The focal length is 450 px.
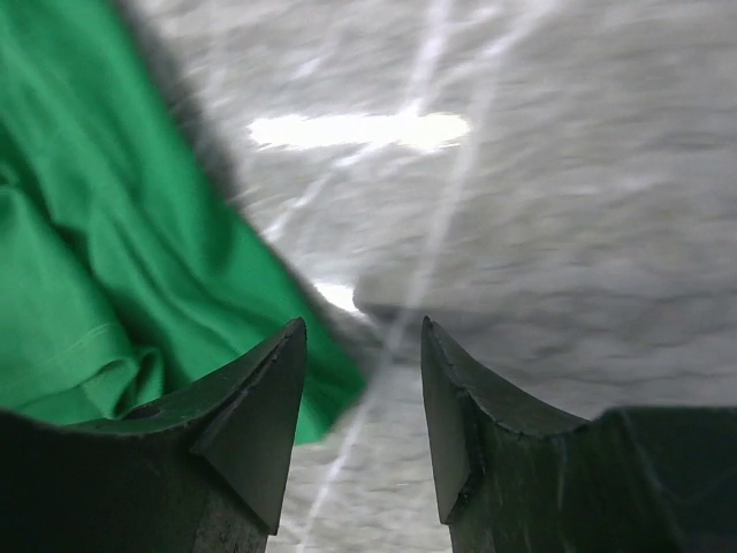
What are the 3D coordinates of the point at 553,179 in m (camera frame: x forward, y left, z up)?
(0.130, -0.051, 0.027)

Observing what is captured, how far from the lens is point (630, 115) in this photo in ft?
0.391

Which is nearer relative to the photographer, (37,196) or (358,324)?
(358,324)

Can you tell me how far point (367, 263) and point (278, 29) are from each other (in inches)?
3.32

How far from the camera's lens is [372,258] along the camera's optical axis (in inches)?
6.24

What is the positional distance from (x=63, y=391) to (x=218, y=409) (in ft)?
0.663

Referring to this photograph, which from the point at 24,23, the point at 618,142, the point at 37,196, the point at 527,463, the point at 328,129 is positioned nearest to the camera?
the point at 527,463

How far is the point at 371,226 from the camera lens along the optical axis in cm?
15.6

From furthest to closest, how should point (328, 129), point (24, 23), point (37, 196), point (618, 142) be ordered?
point (37, 196)
point (24, 23)
point (328, 129)
point (618, 142)

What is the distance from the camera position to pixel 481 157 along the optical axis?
0.447 ft

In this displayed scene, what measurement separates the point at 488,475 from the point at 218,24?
0.552 feet

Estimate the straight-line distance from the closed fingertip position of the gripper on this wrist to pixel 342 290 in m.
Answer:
0.022

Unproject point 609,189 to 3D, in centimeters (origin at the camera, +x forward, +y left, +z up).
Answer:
(12.5, -6.5, 2.4)

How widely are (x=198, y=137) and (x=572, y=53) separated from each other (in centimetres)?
13.3

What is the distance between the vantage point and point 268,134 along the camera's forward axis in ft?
0.531

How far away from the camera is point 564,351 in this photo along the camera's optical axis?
5.56 inches

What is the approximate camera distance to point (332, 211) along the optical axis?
160 millimetres

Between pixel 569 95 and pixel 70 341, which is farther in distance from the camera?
pixel 70 341

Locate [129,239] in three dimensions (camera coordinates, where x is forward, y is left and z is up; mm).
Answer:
(187, 103, 15)

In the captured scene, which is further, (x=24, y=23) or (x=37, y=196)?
(x=37, y=196)

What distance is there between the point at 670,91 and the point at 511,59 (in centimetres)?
4.1

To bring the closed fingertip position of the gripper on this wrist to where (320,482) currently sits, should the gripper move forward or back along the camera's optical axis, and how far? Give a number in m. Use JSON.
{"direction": "forward", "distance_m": 0.045}

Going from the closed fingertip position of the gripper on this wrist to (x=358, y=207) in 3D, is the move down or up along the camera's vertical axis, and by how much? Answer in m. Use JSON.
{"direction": "up", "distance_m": 0.041}

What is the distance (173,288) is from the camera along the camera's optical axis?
17.9cm

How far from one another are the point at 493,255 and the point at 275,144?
8.5cm

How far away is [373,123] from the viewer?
0.146 meters

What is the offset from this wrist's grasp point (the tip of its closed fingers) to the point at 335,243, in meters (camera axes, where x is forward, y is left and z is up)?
(0.013, 0.010, 0.029)
